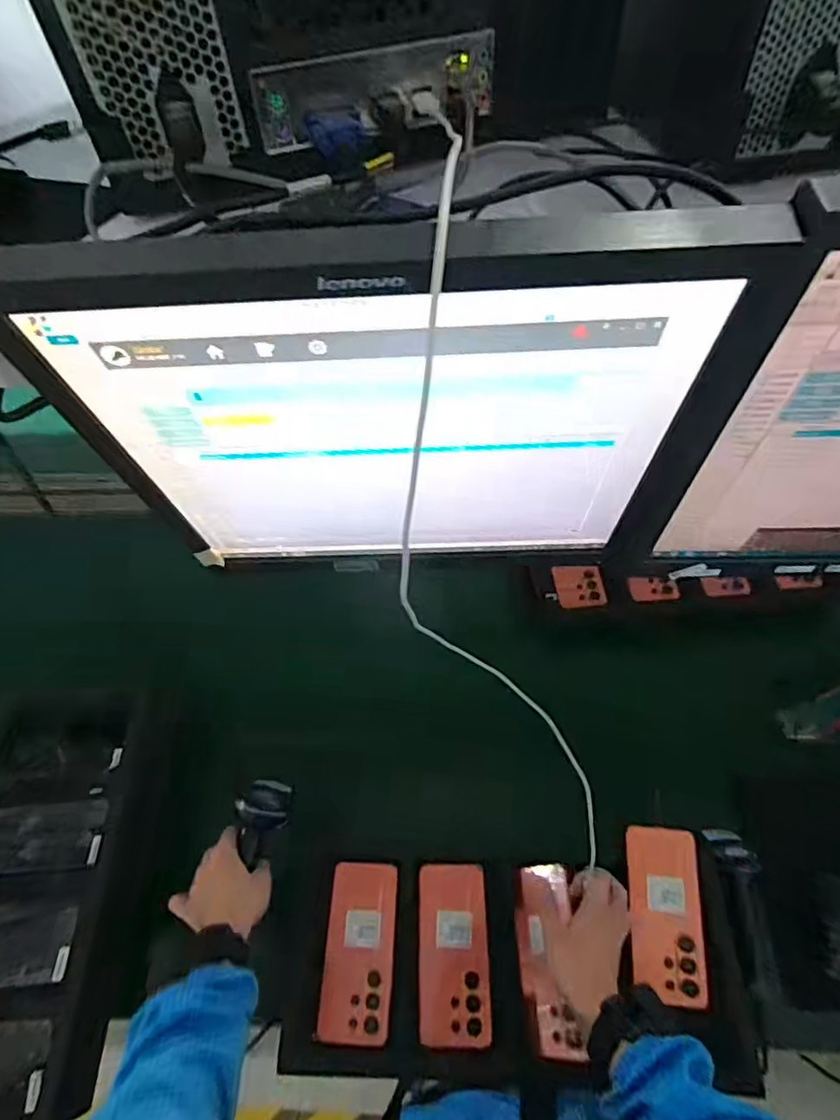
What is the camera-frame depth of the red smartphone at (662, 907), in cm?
61.7
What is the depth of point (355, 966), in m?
0.646
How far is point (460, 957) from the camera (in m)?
0.636
